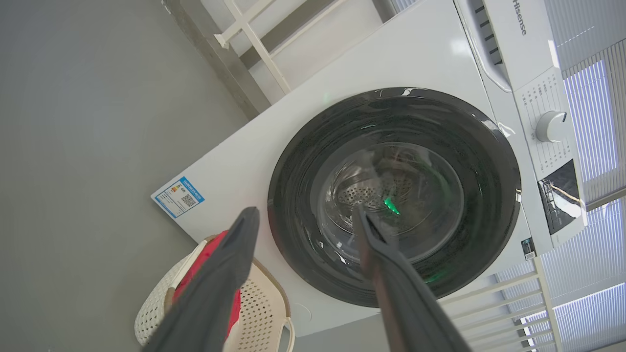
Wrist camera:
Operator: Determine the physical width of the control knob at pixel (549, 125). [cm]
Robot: approximately 5.0 cm
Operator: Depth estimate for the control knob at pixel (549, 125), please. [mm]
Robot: approximately 379 mm
